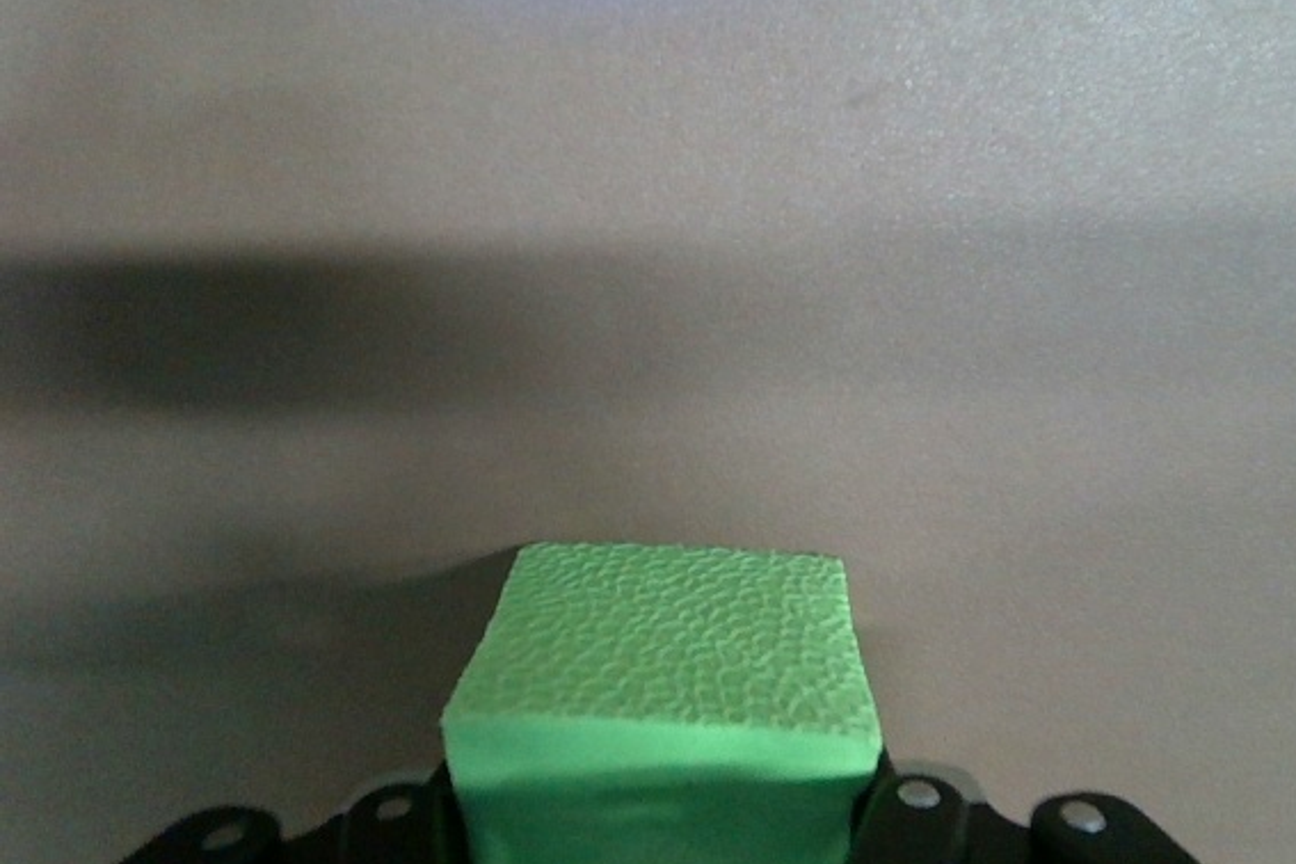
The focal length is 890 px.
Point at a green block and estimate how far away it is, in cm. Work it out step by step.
Location: (664, 725)
Edges: (446, 738), (881, 738)
Apparent span = 881 - 446 = 435 px
True span ≈ 5.5 cm
Distance from the camera = focal length * true span / apparent span = 890 * 5.5 / 435 = 11.3 cm
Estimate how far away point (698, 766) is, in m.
0.112
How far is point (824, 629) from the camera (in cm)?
14.0
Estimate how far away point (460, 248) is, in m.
0.153
